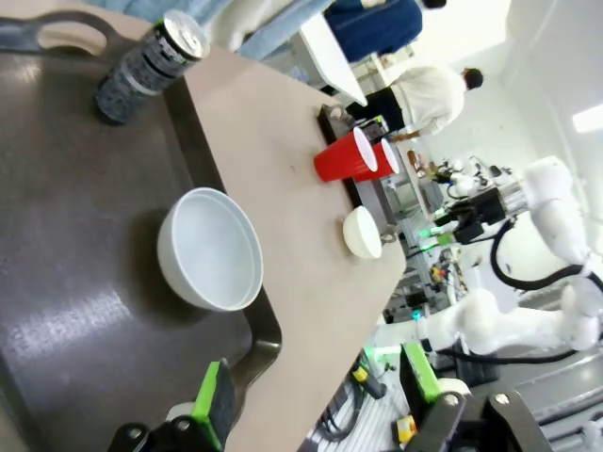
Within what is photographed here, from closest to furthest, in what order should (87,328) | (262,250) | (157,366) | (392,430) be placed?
(87,328)
(157,366)
(262,250)
(392,430)

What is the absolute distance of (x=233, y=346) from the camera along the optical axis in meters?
0.335

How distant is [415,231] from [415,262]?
0.834 feet

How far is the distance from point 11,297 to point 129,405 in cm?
11.8

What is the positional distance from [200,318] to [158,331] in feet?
0.170

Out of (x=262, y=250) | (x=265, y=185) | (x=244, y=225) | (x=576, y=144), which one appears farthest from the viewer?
(x=576, y=144)

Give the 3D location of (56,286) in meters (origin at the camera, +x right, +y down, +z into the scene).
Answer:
(-0.173, 0.039, 0.196)

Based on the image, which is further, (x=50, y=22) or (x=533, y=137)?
(x=533, y=137)

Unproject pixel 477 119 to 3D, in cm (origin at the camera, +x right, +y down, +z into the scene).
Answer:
(208.6, -132.9, 353.8)

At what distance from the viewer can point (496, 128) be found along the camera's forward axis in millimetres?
3486

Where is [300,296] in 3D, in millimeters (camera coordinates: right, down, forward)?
(-2, 93, 484)

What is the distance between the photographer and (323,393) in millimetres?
449

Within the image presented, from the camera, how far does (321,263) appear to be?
1.903 ft

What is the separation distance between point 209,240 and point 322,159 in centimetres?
40.1

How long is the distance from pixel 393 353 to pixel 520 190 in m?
0.633

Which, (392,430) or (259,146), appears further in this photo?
(392,430)

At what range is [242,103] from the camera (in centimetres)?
52.0

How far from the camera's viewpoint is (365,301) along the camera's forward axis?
0.706m

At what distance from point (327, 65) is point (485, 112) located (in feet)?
10.469

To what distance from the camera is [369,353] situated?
3.163ft

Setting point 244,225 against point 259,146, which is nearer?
point 244,225

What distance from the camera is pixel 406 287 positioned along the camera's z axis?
9.026 ft

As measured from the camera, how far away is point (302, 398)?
40.4 cm
